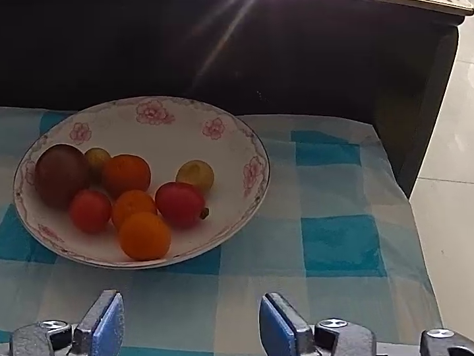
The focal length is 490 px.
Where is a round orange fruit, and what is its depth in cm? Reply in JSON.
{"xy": [144, 236], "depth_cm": 28.3}
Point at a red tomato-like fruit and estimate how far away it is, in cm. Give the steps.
Pixel: (90, 211)
Opposite edges: (83, 232), (97, 190)
Size in pixels = sqrt((97 - 83)^2 + (232 - 190)^2) = 44 px
True size: about 2.9 cm
Distance from the camera = focal length * true size / size in pixels = 490 * 2.9 / 44 = 32.3 cm
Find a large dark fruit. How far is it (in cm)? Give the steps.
Pixel: (62, 175)
Opposite edges: (39, 197), (82, 152)
Size in pixels = sqrt((82 - 39)^2 + (197 - 152)^2) = 62 px
True size: about 4.2 cm
Distance from the camera = focal length * true size / size in pixels = 490 * 4.2 / 62 = 33.2 cm
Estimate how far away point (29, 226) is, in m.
0.292
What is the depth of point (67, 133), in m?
0.374
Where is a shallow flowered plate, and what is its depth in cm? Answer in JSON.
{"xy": [246, 142], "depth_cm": 35.5}
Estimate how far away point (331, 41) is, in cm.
36.1
